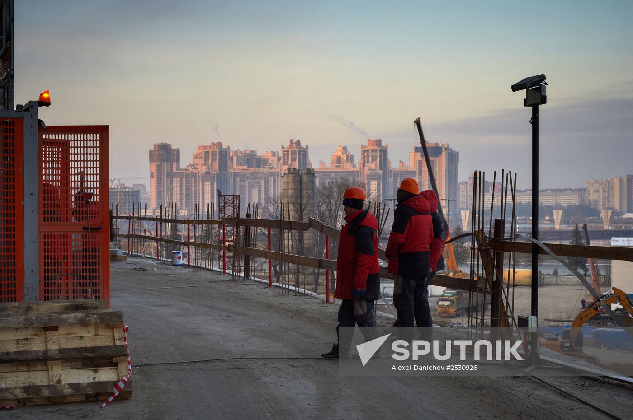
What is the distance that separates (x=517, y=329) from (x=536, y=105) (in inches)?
90.4

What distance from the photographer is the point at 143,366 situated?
639cm

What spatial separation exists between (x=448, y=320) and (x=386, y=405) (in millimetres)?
44393

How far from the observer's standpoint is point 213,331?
8.27 metres

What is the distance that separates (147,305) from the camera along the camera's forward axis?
10414 mm

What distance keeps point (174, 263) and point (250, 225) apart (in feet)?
16.6

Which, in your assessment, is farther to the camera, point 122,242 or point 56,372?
point 122,242

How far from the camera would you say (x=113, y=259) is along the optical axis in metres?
7.59

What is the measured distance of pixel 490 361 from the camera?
21.4 ft

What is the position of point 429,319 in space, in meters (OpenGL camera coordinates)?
(1.28, -1.24, -7.15)

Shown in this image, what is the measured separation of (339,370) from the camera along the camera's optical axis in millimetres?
6227

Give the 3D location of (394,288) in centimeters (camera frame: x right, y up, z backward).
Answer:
(87, -87, -702)

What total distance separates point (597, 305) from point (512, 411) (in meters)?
6.74

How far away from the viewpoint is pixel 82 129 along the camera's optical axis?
21.4ft

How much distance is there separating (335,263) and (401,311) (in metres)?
3.21

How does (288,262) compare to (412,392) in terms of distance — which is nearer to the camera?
(412,392)

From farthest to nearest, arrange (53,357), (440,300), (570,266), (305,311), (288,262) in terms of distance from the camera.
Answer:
(440,300) > (288,262) > (305,311) > (570,266) > (53,357)

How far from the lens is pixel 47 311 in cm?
588

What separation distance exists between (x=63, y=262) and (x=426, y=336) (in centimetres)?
399

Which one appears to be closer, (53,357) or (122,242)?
(53,357)

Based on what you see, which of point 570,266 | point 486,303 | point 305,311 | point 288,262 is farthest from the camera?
point 288,262

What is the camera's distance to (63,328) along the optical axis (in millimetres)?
5324

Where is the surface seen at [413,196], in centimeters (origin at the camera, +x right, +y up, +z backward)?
(105, 15, -684)
